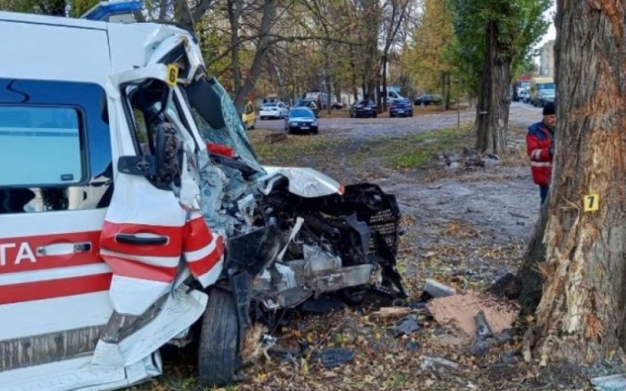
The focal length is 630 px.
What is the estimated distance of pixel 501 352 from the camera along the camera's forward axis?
4.21 meters

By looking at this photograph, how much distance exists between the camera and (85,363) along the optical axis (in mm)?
3771

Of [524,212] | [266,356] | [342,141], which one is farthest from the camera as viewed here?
[342,141]

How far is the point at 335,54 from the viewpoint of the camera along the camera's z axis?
21.5 meters

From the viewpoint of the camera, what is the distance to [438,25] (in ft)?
119

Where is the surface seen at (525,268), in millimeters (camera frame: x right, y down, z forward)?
(1659, 567, 4916)

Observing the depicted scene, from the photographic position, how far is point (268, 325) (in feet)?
15.5

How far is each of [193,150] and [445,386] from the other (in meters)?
2.22

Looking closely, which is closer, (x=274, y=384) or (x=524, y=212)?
(x=274, y=384)

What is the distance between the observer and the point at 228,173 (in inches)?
185

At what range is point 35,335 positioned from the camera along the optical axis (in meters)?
3.60

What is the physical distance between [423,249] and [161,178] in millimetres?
4893

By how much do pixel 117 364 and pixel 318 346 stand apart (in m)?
1.50

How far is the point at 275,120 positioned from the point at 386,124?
1698 cm

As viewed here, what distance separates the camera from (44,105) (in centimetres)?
362

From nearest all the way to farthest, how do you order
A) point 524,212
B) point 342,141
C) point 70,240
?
point 70,240, point 524,212, point 342,141

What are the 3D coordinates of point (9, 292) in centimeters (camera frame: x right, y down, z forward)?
(-171, 55, 350)

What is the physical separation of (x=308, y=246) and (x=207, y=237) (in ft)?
4.34

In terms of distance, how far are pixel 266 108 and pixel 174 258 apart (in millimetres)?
47200

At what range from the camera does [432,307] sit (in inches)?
192

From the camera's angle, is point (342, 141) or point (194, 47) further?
point (342, 141)

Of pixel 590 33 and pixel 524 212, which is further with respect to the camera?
pixel 524 212

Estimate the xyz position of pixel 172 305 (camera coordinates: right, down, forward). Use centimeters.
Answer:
(-89, 70, 398)
